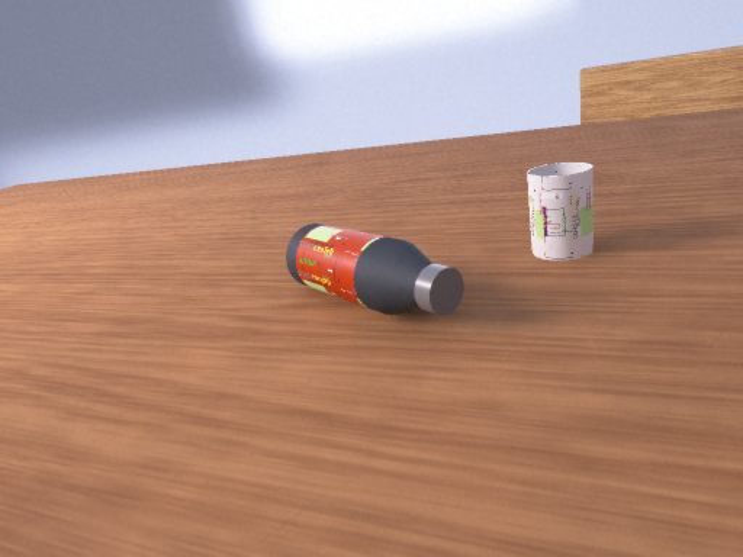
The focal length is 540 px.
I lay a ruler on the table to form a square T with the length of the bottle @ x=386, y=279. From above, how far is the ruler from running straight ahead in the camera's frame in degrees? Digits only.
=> 51
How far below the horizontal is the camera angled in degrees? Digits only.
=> 21
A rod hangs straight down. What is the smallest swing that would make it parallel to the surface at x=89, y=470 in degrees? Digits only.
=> 90
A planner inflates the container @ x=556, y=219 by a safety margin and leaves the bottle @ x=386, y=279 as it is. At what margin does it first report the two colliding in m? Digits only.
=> 0.105
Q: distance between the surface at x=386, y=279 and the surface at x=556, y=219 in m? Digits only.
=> 0.150
